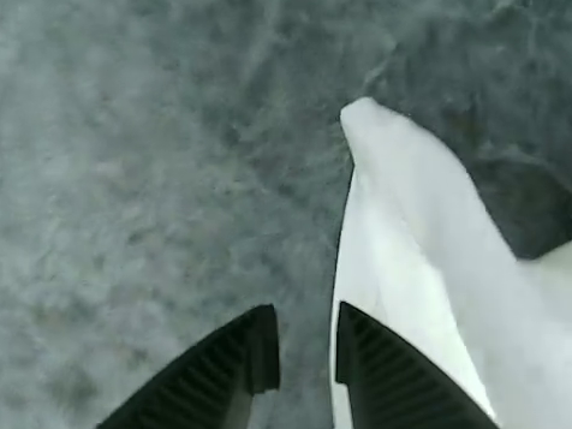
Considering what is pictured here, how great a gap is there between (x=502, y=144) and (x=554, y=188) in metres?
0.022

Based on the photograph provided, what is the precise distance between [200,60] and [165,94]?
1.4 centimetres

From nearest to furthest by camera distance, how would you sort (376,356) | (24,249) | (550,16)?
(376,356) → (550,16) → (24,249)

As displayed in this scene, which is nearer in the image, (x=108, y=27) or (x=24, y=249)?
(x=108, y=27)

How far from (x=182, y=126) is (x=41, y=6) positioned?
5.0 centimetres

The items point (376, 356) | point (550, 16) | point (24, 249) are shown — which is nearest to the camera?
point (376, 356)

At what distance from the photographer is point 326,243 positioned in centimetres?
17.6

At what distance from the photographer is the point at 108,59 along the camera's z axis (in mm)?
162

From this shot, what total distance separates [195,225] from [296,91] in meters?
0.053

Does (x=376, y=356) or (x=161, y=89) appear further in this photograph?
(x=161, y=89)

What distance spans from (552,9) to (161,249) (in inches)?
5.40

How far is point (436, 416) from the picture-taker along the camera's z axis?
0.293 ft

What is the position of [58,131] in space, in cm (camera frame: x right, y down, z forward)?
(-6.9, -2.5, 16.8)

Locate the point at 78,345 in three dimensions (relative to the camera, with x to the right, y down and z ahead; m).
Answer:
(-0.072, 0.045, 0.190)

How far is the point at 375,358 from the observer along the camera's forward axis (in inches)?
4.29

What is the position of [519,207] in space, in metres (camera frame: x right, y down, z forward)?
(0.074, -0.002, 0.169)

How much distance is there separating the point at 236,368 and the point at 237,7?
0.330 ft

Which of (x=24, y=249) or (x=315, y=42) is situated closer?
(x=315, y=42)

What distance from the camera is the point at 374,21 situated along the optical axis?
0.509 feet

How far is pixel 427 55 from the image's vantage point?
0.157 metres

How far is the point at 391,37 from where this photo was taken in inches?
6.15

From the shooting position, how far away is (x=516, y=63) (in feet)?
0.515

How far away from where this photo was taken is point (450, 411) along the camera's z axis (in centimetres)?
9.0
